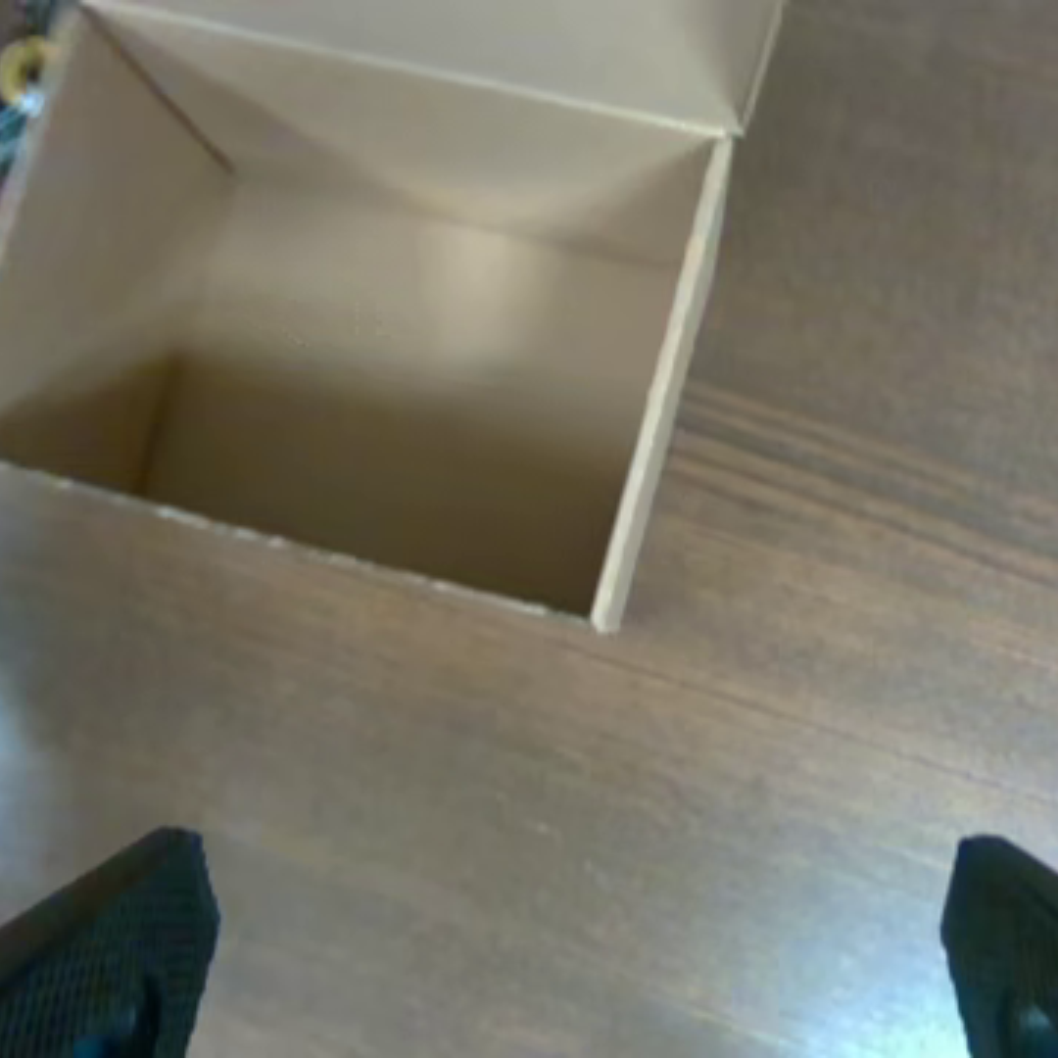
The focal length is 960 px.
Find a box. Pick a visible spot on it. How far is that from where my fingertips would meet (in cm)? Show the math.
Where the fingertips would meet: at (580, 875), depth ≈ 9.5 cm
Box: at (327, 336), depth ≈ 35.8 cm
Forward = object depth - fingertip depth = 35.8 - 9.5 = 26.3 cm
Right of the fingertips ≈ -9.5 cm
Down from the fingertips ≈ -10.6 cm
Total distance = sqrt(forward^2 + right^2 + down^2) = sqrt(26.3^2 + (-9.5)^2 + (-10.6)^2) = 29.9 cm
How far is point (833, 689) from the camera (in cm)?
33.2
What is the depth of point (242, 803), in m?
0.347
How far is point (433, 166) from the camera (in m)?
0.314
